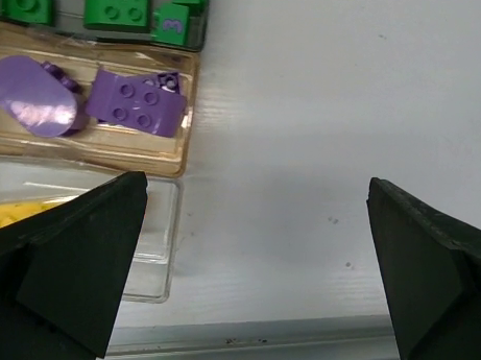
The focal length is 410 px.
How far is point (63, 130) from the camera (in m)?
0.275
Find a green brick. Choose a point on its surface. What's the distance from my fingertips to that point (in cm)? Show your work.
Where the fingertips would meet: at (254, 184), depth ≈ 14.9 cm
Green brick: at (117, 3), depth ≈ 29.3 cm
Forward = object depth - fingertip depth = 29.3 - 14.9 = 14.4 cm
Right of the fingertips ≈ -10.5 cm
Down from the fingertips ≈ -11.3 cm
Distance = √(forward² + right² + down²) = √(14.4² + (-10.5)² + (-11.3)²) = 21.1 cm
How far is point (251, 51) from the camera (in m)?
0.331
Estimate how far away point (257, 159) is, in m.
0.333
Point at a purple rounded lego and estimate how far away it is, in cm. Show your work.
Pixel: (31, 90)
Edge pixels: (18, 120), (60, 69)
Span in pixels = √((60 - 18)² + (120 - 69)²) = 66 px
Real span ≈ 4.5 cm
Depth = focal length · real span / span in pixels = 410 · 4.5 / 66 = 28.0 cm
